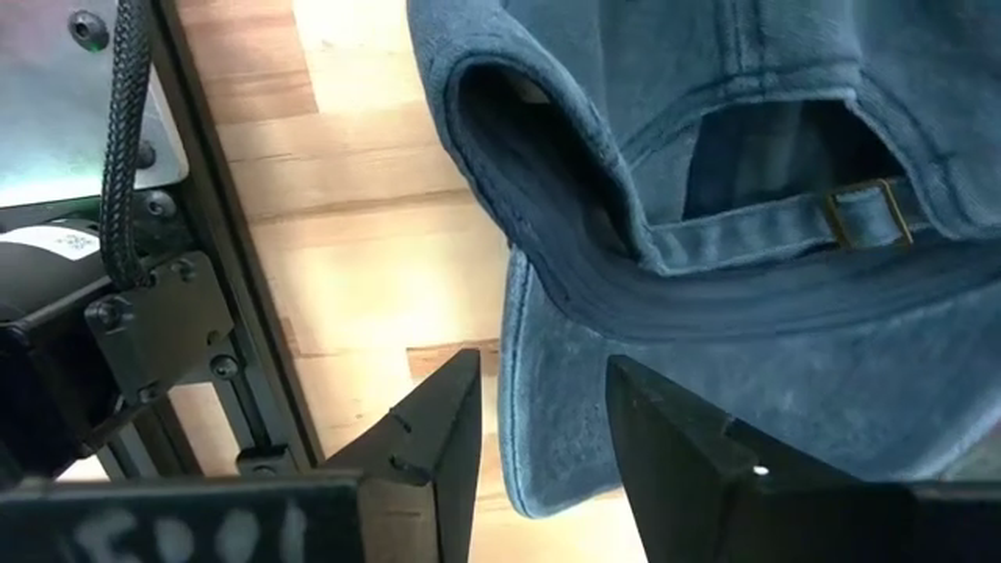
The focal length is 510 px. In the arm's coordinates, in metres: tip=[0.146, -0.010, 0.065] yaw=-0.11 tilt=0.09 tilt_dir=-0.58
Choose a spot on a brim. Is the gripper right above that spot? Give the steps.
Brim: at (873, 393)
Spot straight below the gripper: (517, 260)
Offset right in the picture ≈ 0.121 m
Offset up in the picture ≈ -0.041 m
Picture right, in the arm's axes = (cos(yaw), sin(yaw)) = (cos(-0.11), sin(-0.11)) = (0.994, -0.110)
Picture up, in the arm's axes = (-sin(yaw), cos(yaw)) = (0.110, 0.994)
Move = offset right * picture right + offset up * picture up = 0.121 * (0.994, -0.110) + (-0.041) * (0.110, 0.994) = (0.116, -0.054) m
Goal = tip + move = (0.146, -0.010) + (0.116, -0.054) = (0.262, -0.064) m
Length of the move = sqrt(0.116^2 + (-0.054)^2) = 0.128 m
Lined up (within 0.02 m)? 0.128 >= 0.02, so no
